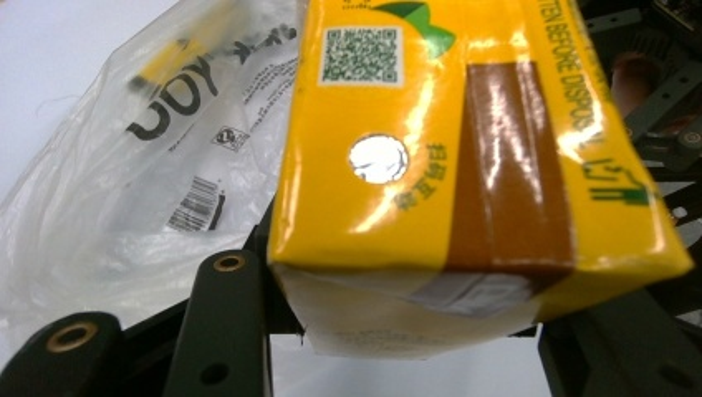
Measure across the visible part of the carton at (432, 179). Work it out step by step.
True span ≈ 5.1 cm
Opposite edges: (280, 179), (649, 179)
Span in pixels = 649 - 280 = 369 px
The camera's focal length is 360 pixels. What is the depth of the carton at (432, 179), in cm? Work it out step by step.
Depth = focal length × true span / span in pixels = 360 × 5.1 / 369 = 5.0 cm
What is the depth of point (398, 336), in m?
0.081
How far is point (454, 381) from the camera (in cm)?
21.5
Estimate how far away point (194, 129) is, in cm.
23.9
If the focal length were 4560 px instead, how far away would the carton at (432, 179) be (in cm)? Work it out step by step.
Depth = focal length × true span / span in pixels = 4560 × 5.1 / 369 = 63.0 cm
